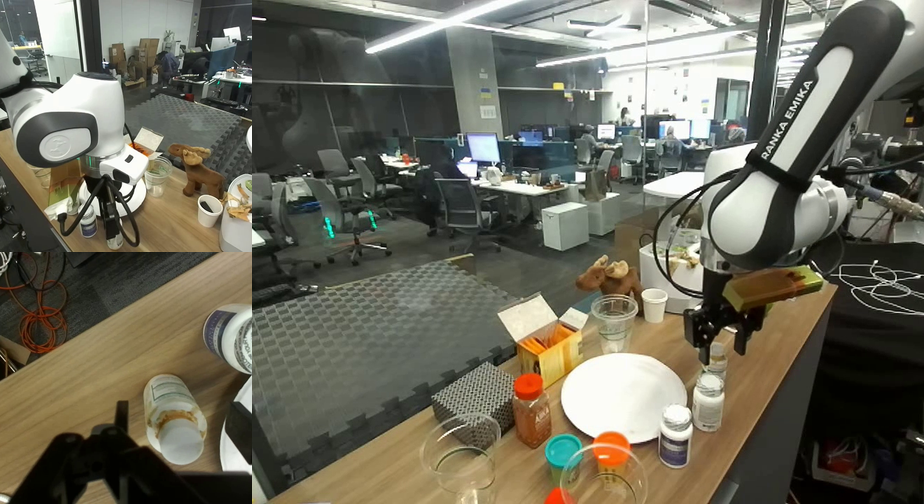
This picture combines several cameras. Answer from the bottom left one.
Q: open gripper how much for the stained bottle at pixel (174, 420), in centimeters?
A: 4.0
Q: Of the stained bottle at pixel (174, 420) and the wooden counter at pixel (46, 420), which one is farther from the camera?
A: wooden counter
